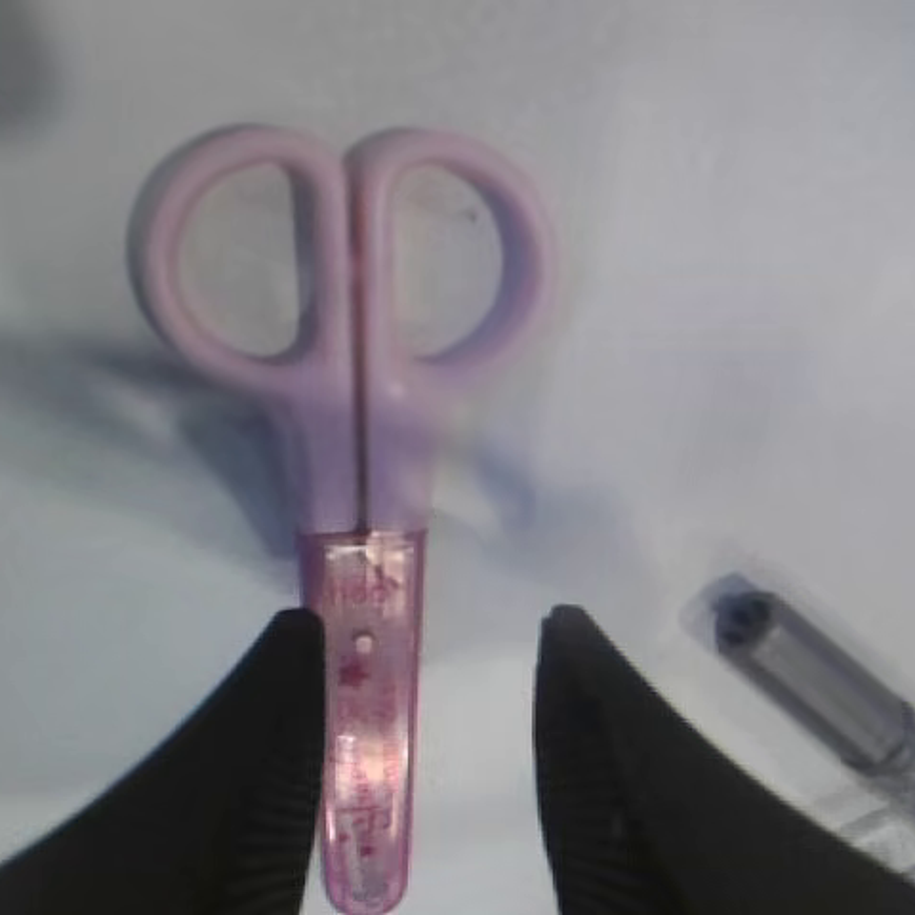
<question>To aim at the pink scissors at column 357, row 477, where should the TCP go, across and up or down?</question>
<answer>Left 11 millimetres / up 18 millimetres.</answer>
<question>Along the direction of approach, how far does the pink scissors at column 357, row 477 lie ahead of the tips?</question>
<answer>Approx. 21 millimetres.</answer>
